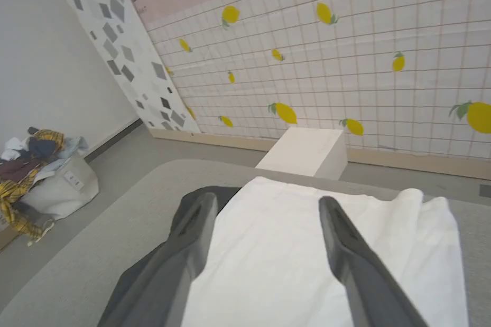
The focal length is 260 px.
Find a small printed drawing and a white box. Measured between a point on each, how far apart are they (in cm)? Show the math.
Small printed drawing: pixel (484, 114), depth ≈ 63.6 cm
White box: pixel (308, 153), depth ≈ 87.4 cm
Offset across the image ≈ 40.8 cm
Depth offset = 87.4 - 63.6 = 23.8 cm
Straight-line distance = sqrt(offset across the image^2 + depth offset^2) = sqrt(40.8^2 + 23.8^2) = 47.2 cm
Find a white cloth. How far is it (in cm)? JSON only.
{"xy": [268, 318], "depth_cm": 27.1}
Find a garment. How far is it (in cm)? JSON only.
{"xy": [10, 190], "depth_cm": 123.3}
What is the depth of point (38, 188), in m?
1.278
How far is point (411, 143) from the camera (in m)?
0.801
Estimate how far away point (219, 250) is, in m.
0.360
